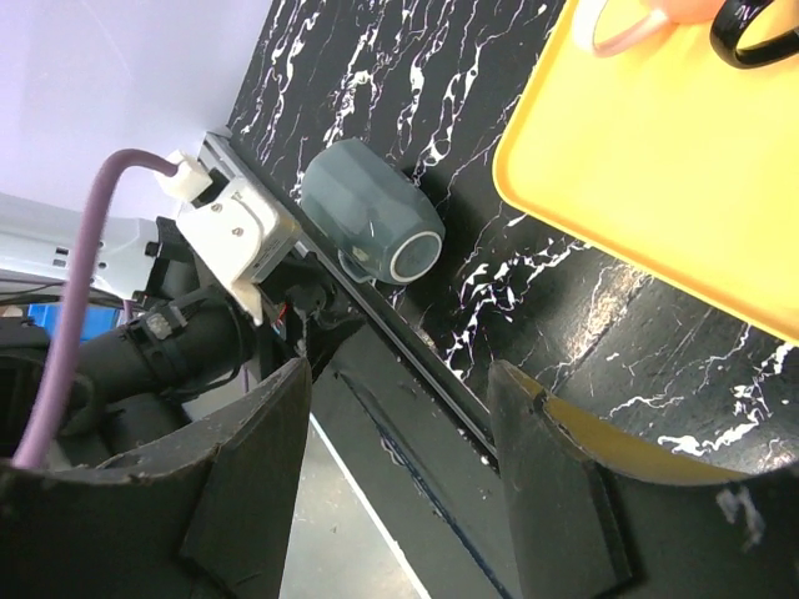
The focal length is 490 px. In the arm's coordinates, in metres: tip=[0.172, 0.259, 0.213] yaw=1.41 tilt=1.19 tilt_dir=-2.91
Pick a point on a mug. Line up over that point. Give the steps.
Mug: pixel (747, 56)
Spot straight below the gripper: (632, 372)
Gap right in the image ≈ 0.080 m
Gap up in the image ≈ 0.143 m
Image right, in the arm's axes = (cos(yaw), sin(yaw)) = (cos(1.41), sin(1.41)) = (0.160, 0.987)
Image up, in the arm's axes = (-sin(yaw), cos(yaw)) = (-0.987, 0.160)
Move = gap right * image right + gap up * image up = 0.080 * (0.160, 0.987) + 0.143 * (-0.987, 0.160) = (-0.128, 0.102) m
Target = tip + move = (0.172, 0.259) + (-0.128, 0.102) = (0.044, 0.361) m
Distance to move = sqrt((-0.128)^2 + 0.102^2) = 0.164 m
Lined up to begin with (within 0.02 m)? 0.164 >= 0.02, so no
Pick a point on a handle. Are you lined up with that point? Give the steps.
Handle: pixel (656, 21)
Spot straight below the gripper: (632, 372)
Gap right in the image ≈ 0.040 m
Gap up in the image ≈ 0.196 m
Image right, in the arm's axes = (cos(yaw), sin(yaw)) = (cos(1.41), sin(1.41)) = (0.160, 0.987)
Image up, in the arm's axes = (-sin(yaw), cos(yaw)) = (-0.987, 0.160)
Move = gap right * image right + gap up * image up = 0.040 * (0.160, 0.987) + 0.196 * (-0.987, 0.160) = (-0.187, 0.071) m
Target = tip + move = (0.172, 0.259) + (-0.187, 0.071) = (-0.015, 0.330) m
Distance to move = sqrt((-0.187)^2 + 0.071^2) = 0.200 m
Lined up (within 0.02 m)? 0.200 >= 0.02, so no
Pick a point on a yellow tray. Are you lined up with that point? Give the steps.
Yellow tray: pixel (656, 152)
Spot straight below the gripper: (632, 372)
Gap right in the image ≈ 0.027 m
Gap up in the image ≈ 0.129 m
Image right, in the arm's axes = (cos(yaw), sin(yaw)) = (cos(1.41), sin(1.41)) = (0.160, 0.987)
Image up, in the arm's axes = (-sin(yaw), cos(yaw)) = (-0.987, 0.160)
Move = gap right * image right + gap up * image up = 0.027 * (0.160, 0.987) + 0.129 * (-0.987, 0.160) = (-0.123, 0.047) m
Target = tip + move = (0.172, 0.259) + (-0.123, 0.047) = (0.049, 0.306) m
Distance to move = sqrt((-0.123)^2 + 0.047^2) = 0.132 m
Lined up (within 0.02 m)? 0.132 >= 0.02, so no
